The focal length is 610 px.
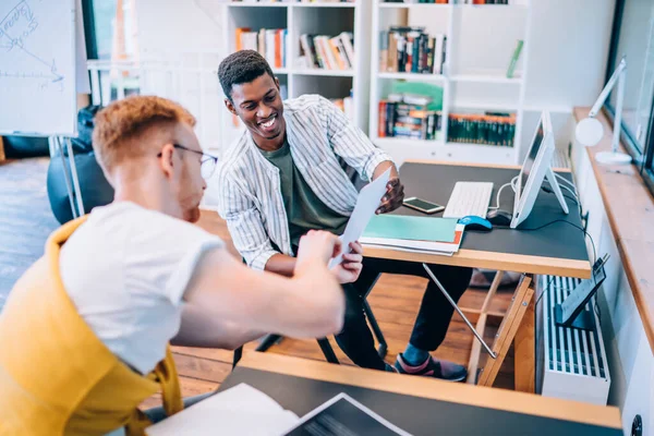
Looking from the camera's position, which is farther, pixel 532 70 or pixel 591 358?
pixel 532 70

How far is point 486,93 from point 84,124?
9.09 ft

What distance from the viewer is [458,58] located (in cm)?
407

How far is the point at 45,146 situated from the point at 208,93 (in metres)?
2.11

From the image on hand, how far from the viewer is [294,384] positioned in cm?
108

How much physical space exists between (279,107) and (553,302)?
122 centimetres

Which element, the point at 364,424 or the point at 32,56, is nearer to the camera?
the point at 364,424

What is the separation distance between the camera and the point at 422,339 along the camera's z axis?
2176 millimetres

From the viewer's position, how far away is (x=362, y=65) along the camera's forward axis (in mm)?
3768

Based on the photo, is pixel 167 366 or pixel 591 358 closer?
pixel 167 366

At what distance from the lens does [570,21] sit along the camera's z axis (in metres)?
4.00

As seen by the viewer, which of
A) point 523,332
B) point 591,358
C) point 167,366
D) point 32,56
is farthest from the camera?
point 32,56

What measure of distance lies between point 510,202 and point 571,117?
2243 mm

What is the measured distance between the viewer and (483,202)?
80.9 inches

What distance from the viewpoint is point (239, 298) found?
832 millimetres

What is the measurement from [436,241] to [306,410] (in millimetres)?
822

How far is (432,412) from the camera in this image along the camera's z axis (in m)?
1.01

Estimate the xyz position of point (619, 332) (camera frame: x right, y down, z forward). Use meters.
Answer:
(0.89, 0.35, 1.85)

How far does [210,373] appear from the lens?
2.42 m

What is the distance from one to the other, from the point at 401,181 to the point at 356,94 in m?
1.55

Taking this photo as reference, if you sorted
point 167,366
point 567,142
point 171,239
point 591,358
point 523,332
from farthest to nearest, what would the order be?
point 567,142 → point 523,332 → point 591,358 → point 167,366 → point 171,239

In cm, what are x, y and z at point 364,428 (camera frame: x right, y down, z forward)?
(6, 33, 95)

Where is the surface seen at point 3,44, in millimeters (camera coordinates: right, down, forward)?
(-1501, -807, 2812)
